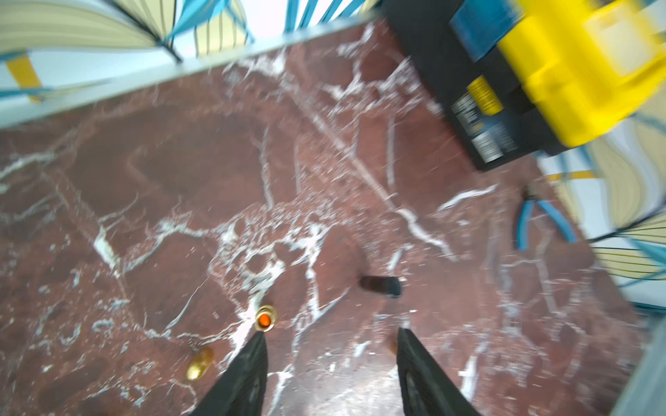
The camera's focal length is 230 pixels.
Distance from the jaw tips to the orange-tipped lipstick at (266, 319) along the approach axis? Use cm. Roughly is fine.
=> 9 cm
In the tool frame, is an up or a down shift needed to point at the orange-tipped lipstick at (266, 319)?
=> Down
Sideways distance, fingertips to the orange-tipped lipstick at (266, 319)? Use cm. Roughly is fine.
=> Left 6 cm
